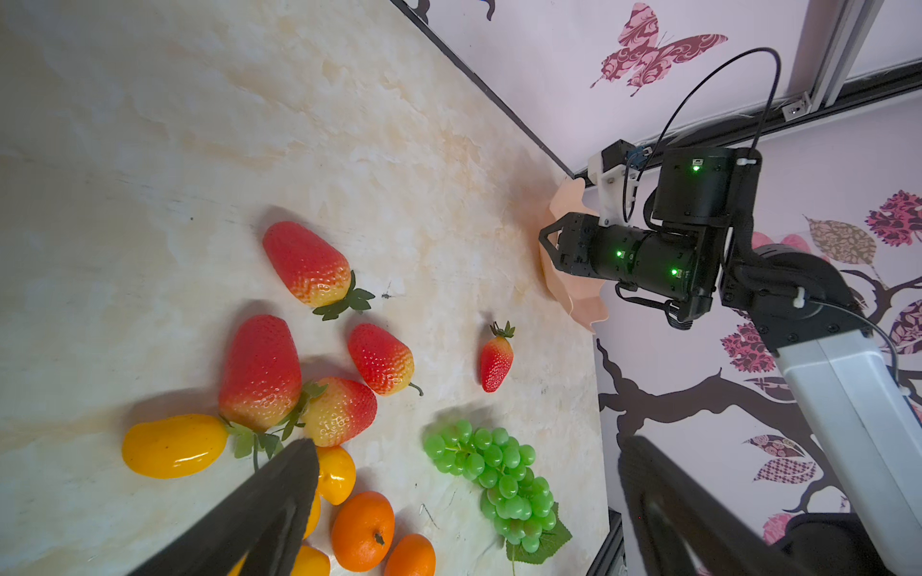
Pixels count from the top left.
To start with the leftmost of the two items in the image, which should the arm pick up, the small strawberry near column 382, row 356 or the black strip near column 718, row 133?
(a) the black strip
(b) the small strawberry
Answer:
b
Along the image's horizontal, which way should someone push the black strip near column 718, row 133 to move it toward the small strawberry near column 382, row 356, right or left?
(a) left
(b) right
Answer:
a
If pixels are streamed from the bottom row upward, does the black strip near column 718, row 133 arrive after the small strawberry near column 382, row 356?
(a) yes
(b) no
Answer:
a
